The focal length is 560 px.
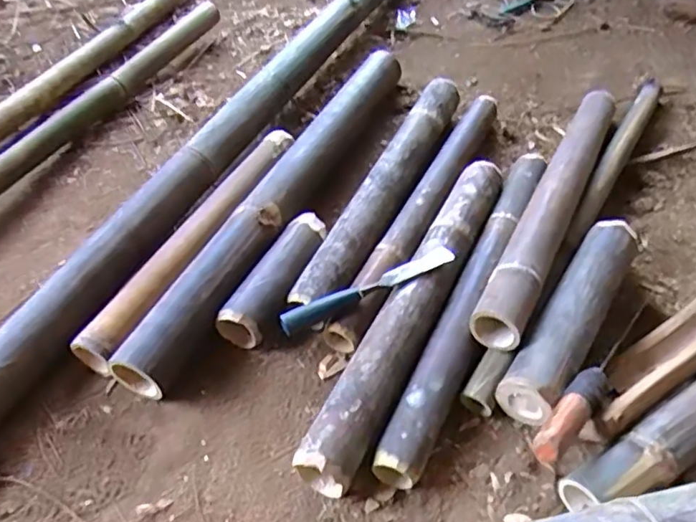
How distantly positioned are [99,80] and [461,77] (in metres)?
0.685

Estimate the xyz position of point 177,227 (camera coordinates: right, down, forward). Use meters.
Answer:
(-0.240, -0.047, 0.785)

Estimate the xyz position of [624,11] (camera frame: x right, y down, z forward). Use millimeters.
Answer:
(613, -553, 1277)

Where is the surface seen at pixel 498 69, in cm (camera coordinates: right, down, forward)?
(29.9, -38.2, 113.7)

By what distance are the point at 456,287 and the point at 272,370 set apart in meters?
0.255

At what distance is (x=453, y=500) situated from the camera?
0.580m

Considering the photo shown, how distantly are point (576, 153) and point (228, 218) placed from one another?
515 mm

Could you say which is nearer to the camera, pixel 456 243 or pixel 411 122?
pixel 456 243

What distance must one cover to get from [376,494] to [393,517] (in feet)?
0.090

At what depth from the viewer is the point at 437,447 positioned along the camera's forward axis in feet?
2.007

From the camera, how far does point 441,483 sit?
0.589 m

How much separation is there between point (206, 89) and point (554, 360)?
0.806 meters

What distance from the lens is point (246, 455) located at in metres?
0.606

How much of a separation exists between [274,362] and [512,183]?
0.446 metres

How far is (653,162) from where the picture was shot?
3.072 feet

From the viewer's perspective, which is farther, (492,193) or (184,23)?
(184,23)

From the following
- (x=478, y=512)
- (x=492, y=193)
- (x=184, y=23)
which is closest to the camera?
(x=478, y=512)

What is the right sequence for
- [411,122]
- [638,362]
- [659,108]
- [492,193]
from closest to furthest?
1. [638,362]
2. [492,193]
3. [411,122]
4. [659,108]

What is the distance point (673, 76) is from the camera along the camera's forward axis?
108.8 cm

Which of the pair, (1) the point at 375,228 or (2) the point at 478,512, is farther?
(1) the point at 375,228

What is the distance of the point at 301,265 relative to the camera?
74.3cm

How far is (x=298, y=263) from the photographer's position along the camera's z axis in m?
0.742

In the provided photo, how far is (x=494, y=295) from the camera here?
65.2cm
